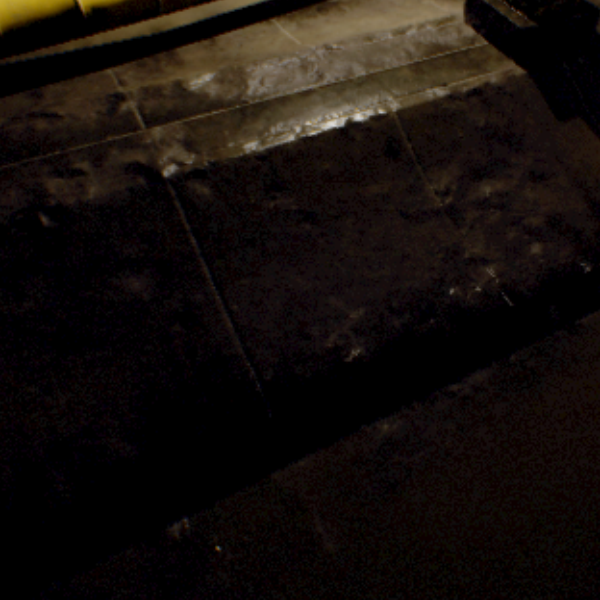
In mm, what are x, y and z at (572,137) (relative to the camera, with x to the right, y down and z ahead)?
(1666, -996, 3469)

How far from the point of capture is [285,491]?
8.54ft

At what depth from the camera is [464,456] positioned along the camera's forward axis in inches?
102

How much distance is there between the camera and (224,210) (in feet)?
10.4

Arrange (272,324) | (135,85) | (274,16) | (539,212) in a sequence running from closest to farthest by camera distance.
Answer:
(272,324) < (539,212) < (135,85) < (274,16)

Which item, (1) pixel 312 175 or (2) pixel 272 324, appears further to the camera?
(1) pixel 312 175

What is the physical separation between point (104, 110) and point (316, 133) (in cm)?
115

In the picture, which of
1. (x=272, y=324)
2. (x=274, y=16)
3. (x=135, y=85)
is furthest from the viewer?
(x=274, y=16)

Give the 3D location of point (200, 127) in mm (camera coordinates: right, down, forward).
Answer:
(-494, -922, 3388)

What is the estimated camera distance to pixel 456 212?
3235mm

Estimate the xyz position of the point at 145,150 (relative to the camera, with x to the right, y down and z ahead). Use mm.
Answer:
(-747, -764, 3295)

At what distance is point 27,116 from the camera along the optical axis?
3.55m

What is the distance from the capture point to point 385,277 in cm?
304

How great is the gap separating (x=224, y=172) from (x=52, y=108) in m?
1.08

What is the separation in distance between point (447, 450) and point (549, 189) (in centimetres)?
166

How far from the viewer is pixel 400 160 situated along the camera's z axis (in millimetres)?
3325

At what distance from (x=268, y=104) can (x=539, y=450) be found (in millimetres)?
2316

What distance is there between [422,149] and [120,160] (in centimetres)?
156

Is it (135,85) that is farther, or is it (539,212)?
(135,85)

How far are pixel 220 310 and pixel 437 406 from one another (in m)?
1.09

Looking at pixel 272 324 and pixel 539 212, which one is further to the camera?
pixel 539 212

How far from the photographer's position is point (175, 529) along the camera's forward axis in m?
2.57

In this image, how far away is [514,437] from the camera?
261 cm
